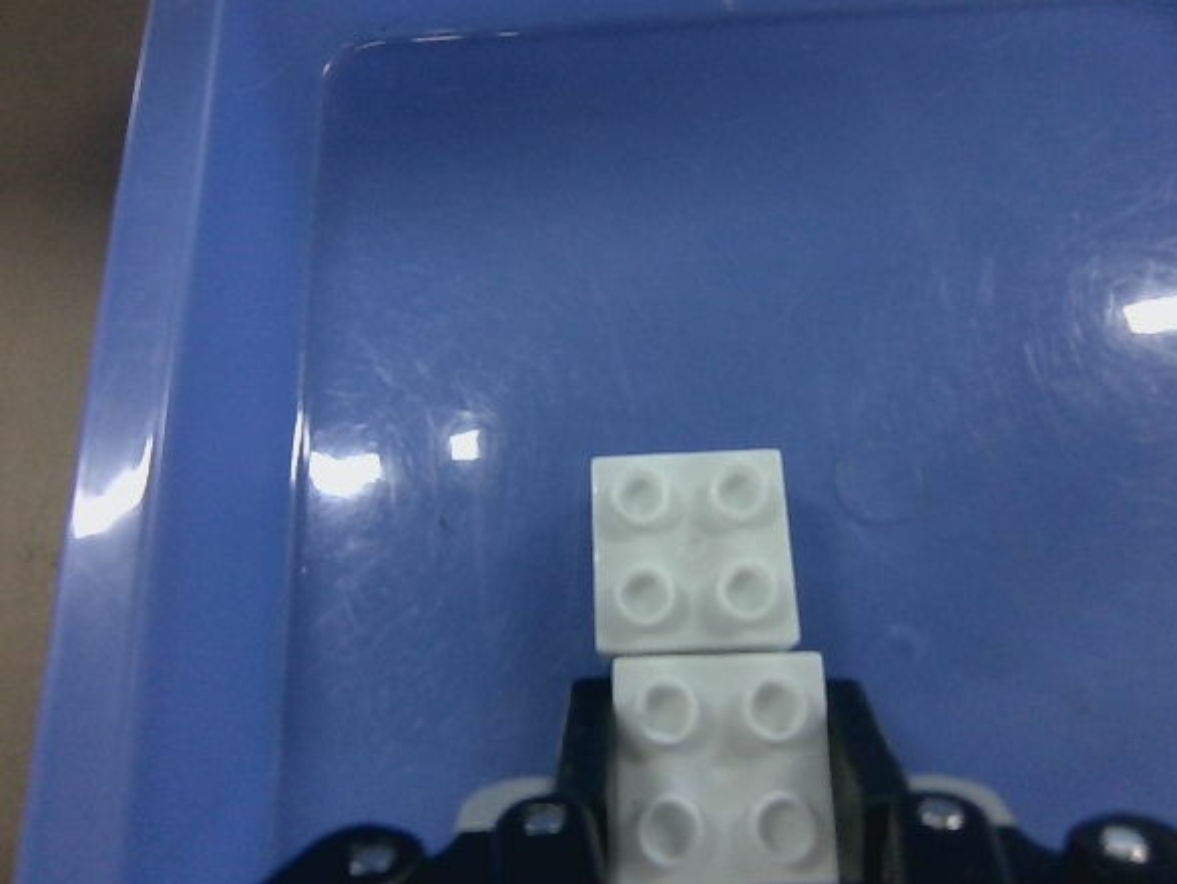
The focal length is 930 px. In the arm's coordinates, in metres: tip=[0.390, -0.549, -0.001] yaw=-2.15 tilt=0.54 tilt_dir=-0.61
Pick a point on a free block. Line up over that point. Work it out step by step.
Free block: pixel (693, 549)
Spot straight below the gripper: (715, 738)
Error right in the picture ≈ -0.003 m
Error up in the picture ≈ 0.027 m
Picture right, in the arm's axes = (cos(yaw), sin(yaw)) = (cos(-2.15), sin(-2.15)) = (-0.547, -0.837)
Picture up, in the arm's axes = (-sin(yaw), cos(yaw)) = (0.837, -0.547)
Move = error right × picture right + error up × picture up = -0.003 × (-0.547, -0.837) + 0.027 × (0.837, -0.547) = (0.024, -0.012) m
New position = tip + move = (0.390, -0.549) + (0.024, -0.012) = (0.414, -0.561) m
Length of the move = √(0.024² + (-0.012)²) = 0.027 m
Lined up before moving (within 0.02 m)? 0.027 ≥ 0.02, so no
